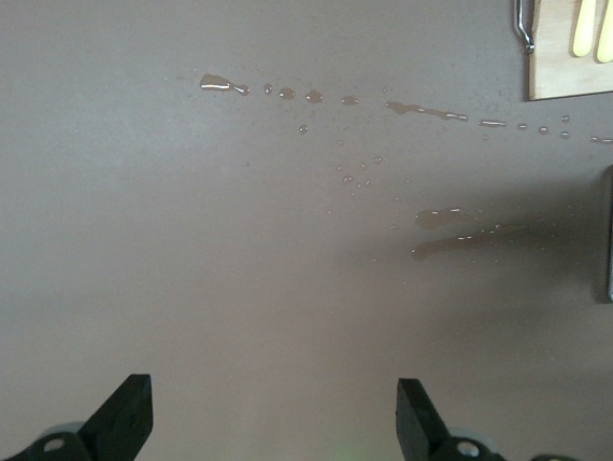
Has the board at <583, 66> got more than 700mm of space between it and the camera?
Options: No | Yes
No
So which is further, the spot at pixel <353, 67> or the spot at pixel <581, 357>?
Options: the spot at pixel <353, 67> | the spot at pixel <581, 357>
the spot at pixel <581, 357>
What's nearer the camera in this picture, the spot at pixel <151, 114> or the spot at pixel <475, 390>?
Options: the spot at pixel <151, 114> | the spot at pixel <475, 390>
the spot at pixel <151, 114>
What depth would a depth sensor at the camera report for the spot at pixel <492, 119>?
Options: 265mm | 1202mm | 564mm | 124mm
564mm
i need the depth for the spot at pixel <416, 283>
Options: 297mm | 611mm | 2581mm | 1256mm
611mm
The spot at pixel <542, 89> closer than 1300mm to the lens?
Options: No | Yes
Yes
